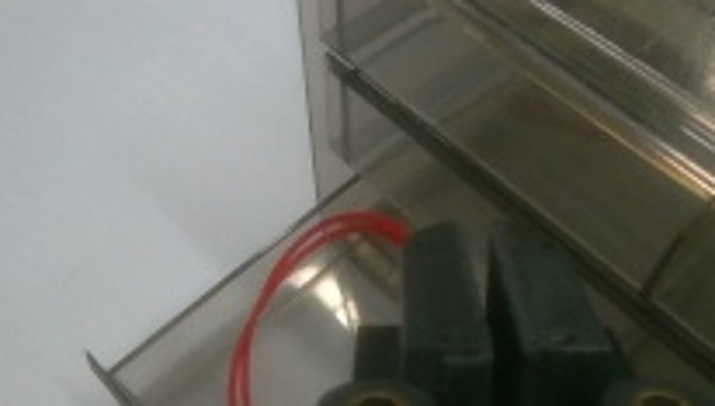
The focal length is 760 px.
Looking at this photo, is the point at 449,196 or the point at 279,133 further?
the point at 279,133

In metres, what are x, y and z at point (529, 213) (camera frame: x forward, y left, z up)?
(0.131, -0.030, -0.002)

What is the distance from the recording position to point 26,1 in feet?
0.872

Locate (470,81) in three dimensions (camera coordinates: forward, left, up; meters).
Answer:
(0.126, -0.019, 0.020)

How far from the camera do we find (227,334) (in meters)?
0.195

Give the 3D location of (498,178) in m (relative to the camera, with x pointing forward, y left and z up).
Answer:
(0.133, -0.025, 0.004)

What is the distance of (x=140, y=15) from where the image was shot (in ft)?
0.859

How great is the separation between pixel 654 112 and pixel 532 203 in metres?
0.033

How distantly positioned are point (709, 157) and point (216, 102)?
17.2 centimetres

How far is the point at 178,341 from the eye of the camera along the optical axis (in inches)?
7.65

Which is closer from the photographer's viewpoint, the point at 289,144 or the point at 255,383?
the point at 255,383

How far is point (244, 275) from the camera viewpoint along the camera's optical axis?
20.5 centimetres

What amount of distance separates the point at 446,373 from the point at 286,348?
0.123 meters

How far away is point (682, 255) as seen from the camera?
4.17 inches

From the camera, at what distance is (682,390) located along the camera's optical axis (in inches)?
2.70

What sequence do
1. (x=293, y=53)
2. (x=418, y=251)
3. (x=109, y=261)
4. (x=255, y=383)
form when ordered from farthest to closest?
(x=293, y=53)
(x=109, y=261)
(x=255, y=383)
(x=418, y=251)

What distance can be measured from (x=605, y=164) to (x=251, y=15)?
177mm

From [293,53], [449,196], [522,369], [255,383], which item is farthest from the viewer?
[293,53]

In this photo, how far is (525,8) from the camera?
11.3 cm

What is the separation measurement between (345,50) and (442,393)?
9.2 cm

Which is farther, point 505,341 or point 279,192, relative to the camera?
point 279,192

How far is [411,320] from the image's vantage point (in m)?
0.080
